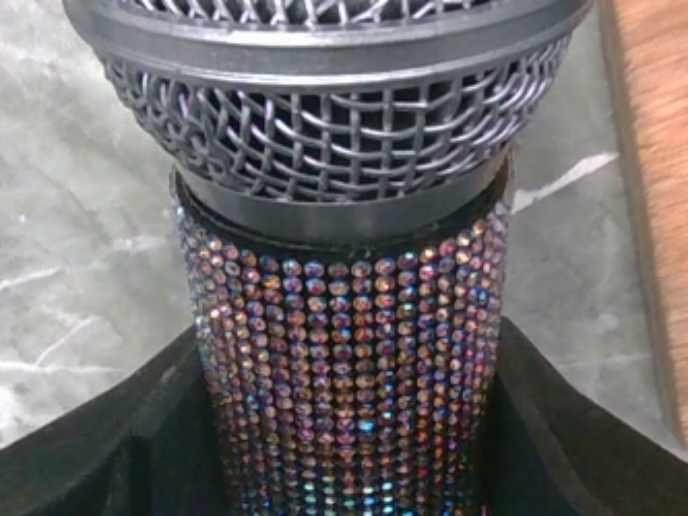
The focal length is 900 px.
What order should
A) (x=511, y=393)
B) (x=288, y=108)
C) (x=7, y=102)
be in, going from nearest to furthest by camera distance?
1. (x=288, y=108)
2. (x=511, y=393)
3. (x=7, y=102)

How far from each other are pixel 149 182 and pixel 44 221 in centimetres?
2.4

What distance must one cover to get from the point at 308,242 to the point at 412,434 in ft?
0.10

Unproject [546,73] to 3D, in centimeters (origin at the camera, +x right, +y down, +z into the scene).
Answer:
(1.9, -1.7, 8.2)

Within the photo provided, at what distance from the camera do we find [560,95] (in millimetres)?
174

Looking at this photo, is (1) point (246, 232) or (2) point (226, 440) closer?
(1) point (246, 232)

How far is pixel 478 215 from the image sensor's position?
91 millimetres

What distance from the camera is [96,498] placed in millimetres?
77

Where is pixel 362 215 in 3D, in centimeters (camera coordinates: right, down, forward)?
(0.2, -0.4, 8.5)

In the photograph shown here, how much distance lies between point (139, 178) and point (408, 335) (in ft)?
0.34

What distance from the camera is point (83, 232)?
18.7 centimetres

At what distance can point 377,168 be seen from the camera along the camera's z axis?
0.08 metres

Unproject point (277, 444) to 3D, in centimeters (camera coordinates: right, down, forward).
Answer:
(-0.7, 2.2, 10.6)

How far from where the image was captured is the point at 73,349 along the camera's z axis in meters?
0.20

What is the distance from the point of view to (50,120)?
0.18 m

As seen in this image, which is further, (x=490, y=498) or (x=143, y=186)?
(x=143, y=186)

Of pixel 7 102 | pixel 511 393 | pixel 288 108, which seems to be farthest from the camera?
pixel 7 102

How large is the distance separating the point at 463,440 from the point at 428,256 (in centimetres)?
3.0

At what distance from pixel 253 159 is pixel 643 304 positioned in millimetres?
132

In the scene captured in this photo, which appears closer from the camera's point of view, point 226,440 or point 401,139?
point 401,139

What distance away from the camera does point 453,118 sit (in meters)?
0.08

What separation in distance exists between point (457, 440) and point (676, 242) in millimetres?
84

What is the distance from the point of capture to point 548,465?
0.274 feet
